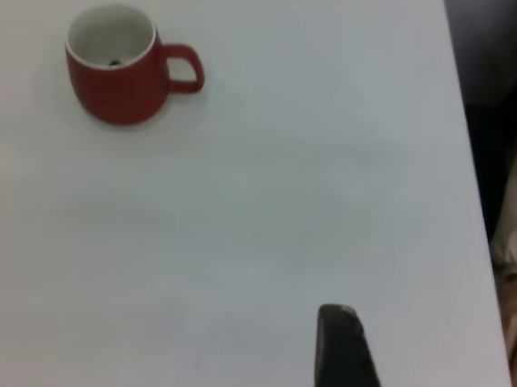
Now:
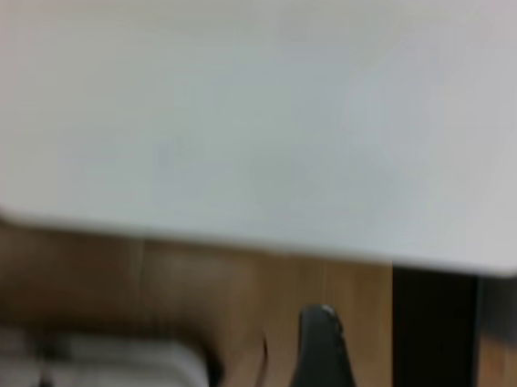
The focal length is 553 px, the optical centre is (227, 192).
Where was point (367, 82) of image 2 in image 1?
[328, 258]
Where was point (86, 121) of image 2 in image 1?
[82, 304]
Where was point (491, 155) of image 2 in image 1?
[447, 317]
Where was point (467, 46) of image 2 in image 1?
[407, 226]
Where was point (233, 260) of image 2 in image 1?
out of view
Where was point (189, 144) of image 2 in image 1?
[175, 320]
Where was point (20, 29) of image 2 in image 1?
[29, 230]
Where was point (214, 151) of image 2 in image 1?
[198, 325]
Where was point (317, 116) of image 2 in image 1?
[288, 289]
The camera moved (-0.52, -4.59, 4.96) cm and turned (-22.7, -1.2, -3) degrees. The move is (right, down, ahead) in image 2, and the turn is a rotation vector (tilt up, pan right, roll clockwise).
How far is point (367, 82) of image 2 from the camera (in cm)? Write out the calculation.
In image 1: (328, 258)
Lens distortion: small
Corrected for the turn = (328, 258) rotated by (22.7, 1.2, 3) degrees = (346, 40)
Disparity in y = 40 − 82 = -42 px
Pixels from centre = 40 − 192 = -152 px
Depth = (focal length × move down − pixels from centre × move ahead) / disparity = (553 × (-4.59) − (-152) × 4.96) / (-42) = (-2538.27 − (-753.92)) / (-42) = -1784.35 / (-42) = 42.5 cm
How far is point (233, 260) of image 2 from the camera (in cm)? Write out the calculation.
In image 1: out of view, so can't triangulate
Depth ≈ 43.7 cm
